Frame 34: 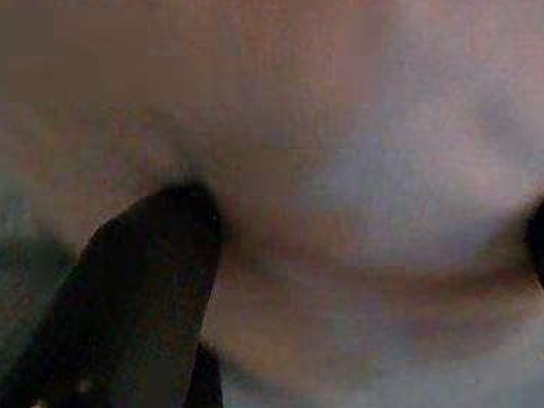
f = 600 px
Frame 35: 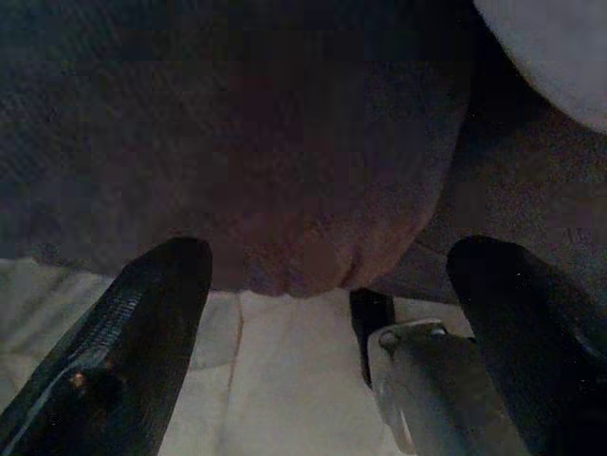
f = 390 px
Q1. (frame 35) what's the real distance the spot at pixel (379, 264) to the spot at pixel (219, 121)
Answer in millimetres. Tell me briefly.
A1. Just about 89 millimeters.

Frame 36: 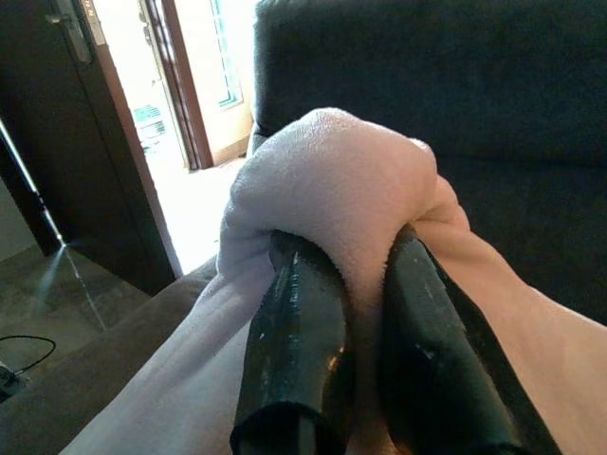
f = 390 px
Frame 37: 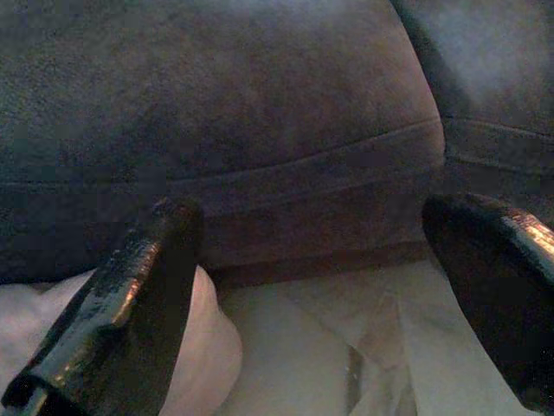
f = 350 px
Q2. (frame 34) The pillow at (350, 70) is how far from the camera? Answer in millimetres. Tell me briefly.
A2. Looks like 71 millimeters.

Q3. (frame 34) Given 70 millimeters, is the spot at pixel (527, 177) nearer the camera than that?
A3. Nope

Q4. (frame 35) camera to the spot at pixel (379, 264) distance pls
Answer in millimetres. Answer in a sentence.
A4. The spot at pixel (379, 264) sits about 155 millimeters away.

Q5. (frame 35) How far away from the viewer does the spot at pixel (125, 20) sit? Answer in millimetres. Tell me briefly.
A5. Roughly 83 millimeters.

